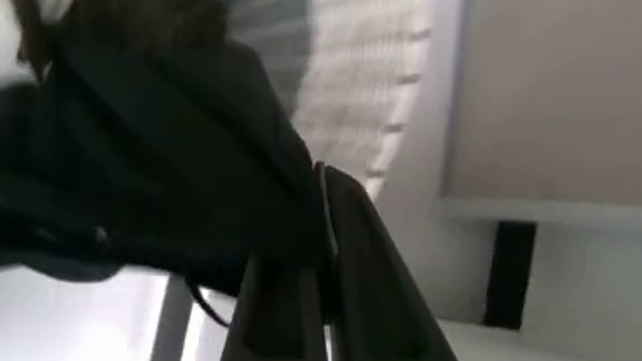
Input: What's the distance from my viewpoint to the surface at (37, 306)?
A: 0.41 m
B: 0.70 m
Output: B
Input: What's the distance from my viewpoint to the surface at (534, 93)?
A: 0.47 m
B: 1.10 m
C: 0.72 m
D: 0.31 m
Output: B
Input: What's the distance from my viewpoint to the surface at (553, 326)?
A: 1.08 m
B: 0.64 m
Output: A
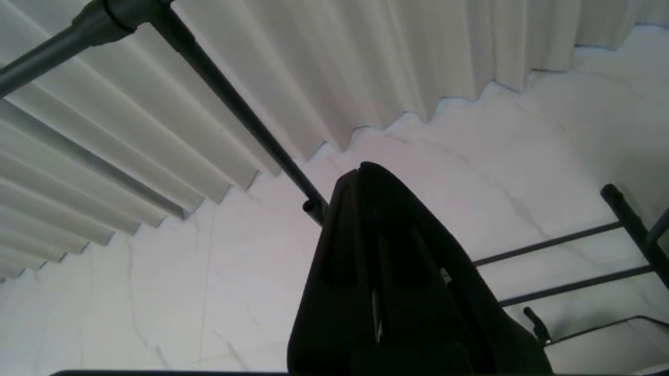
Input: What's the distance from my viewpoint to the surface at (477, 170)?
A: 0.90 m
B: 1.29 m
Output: B
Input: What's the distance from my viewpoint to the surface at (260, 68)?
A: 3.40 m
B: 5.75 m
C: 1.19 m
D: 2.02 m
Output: C
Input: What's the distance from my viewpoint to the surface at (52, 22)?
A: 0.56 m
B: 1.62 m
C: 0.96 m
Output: C
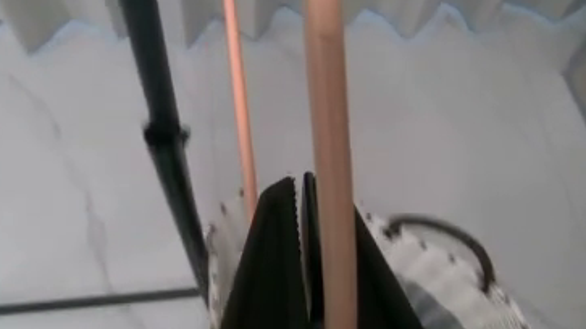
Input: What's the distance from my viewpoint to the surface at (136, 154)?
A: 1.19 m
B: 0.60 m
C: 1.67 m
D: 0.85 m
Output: A
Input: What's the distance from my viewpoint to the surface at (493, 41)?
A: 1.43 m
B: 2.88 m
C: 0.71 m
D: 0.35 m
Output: A
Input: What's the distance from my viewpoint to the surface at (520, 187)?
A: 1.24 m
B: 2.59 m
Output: A
